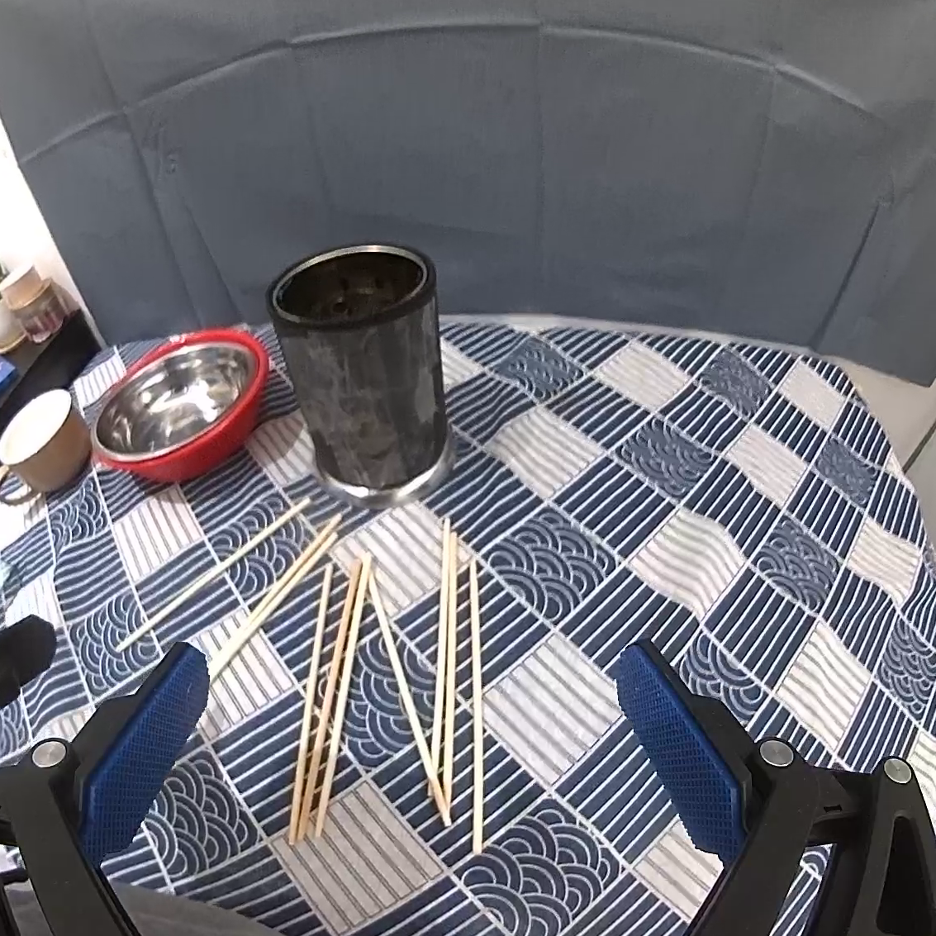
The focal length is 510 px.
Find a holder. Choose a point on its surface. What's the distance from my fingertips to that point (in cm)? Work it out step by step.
Where the fingertips would meet: pixel (409, 645), depth ~ 12.9 cm
Holder: pixel (367, 377), depth ~ 29.4 cm
Ahead = object depth - fingertip depth = 29.4 - 12.9 = 16.5 cm
Right of the fingertips ~ -2.3 cm
Down from the fingertips ~ -11.2 cm
Distance = sqrt(ahead**2 + right**2 + down**2) = sqrt(16.5**2 + (-2.3)**2 + (-11.2)**2) = 20.1 cm
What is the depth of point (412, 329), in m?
0.28
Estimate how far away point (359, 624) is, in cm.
32.5
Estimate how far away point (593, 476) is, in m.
0.38
